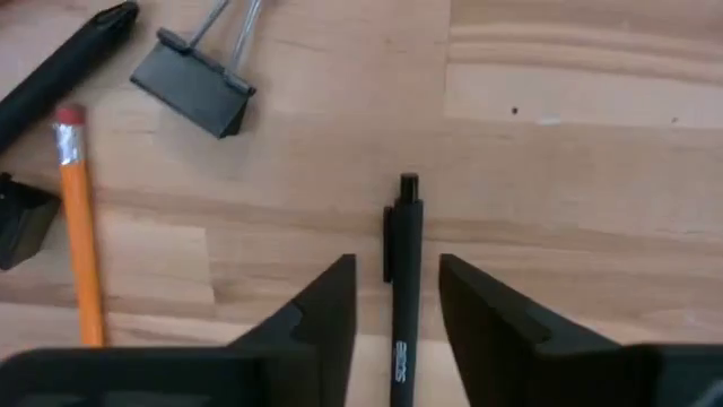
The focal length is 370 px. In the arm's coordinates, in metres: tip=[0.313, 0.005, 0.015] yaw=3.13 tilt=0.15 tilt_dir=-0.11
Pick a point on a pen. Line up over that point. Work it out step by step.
Pen: pixel (404, 287)
Spot straight below the gripper: (407, 236)
Offset right in the picture ≈ -0.001 m
Offset up in the picture ≈ -0.020 m
Picture right, in the arm's axes = (cos(yaw), sin(yaw)) = (cos(3.13), sin(3.13)) = (-1.000, 0.012)
Picture up, in the arm's axes = (-sin(yaw), cos(yaw)) = (-0.012, -1.000)
Move = offset right × picture right + offset up × picture up = -0.001 × (-1.000, 0.012) + (-0.020) × (-0.012, -1.000) = (0.001, 0.020) m
New position = tip + move = (0.313, 0.005) + (0.001, 0.020) = (0.314, 0.025) m
Distance to move = √(0.001² + 0.020²) = 0.02002 m
Already lined up (within 0.02 m)? 0.02002 ≥ 0.02, so no
